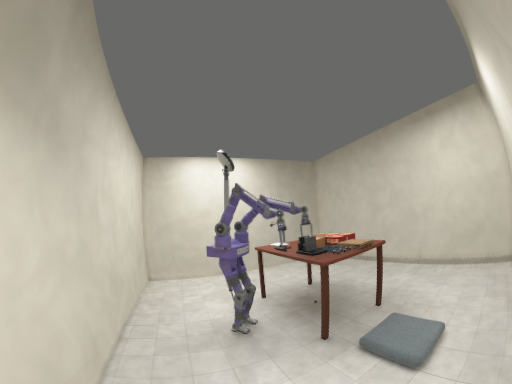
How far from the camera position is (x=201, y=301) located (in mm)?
2352

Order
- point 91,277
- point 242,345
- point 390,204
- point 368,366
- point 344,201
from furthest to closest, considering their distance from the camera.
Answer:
point 344,201 → point 390,204 → point 242,345 → point 91,277 → point 368,366

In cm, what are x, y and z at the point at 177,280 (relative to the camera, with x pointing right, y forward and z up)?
(-156.0, 337.2, -175.9)

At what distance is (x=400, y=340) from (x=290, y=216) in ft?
12.725

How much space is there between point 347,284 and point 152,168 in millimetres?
4132

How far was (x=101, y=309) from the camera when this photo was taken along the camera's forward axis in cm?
103.3

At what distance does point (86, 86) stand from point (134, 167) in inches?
83.63

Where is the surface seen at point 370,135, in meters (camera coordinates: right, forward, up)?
(2.311, 3.340, 1.140)

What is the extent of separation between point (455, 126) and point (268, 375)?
375.1 cm

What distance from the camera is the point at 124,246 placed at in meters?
2.056

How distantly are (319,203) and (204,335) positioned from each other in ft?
13.945

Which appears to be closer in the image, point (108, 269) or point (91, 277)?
point (91, 277)

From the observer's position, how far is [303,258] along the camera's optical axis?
1.541 metres

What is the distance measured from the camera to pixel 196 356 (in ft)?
3.657

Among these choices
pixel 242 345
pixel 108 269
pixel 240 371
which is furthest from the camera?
pixel 108 269

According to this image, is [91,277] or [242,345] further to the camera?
[242,345]

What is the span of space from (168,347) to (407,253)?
3730 mm

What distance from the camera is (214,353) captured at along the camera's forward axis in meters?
1.176

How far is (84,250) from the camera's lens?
100.3 centimetres

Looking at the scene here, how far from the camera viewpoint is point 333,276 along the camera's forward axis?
2897mm

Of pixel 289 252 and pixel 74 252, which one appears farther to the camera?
pixel 289 252

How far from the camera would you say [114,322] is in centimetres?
119.1

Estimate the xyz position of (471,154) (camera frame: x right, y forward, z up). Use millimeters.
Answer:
(3091, 1497, 538)
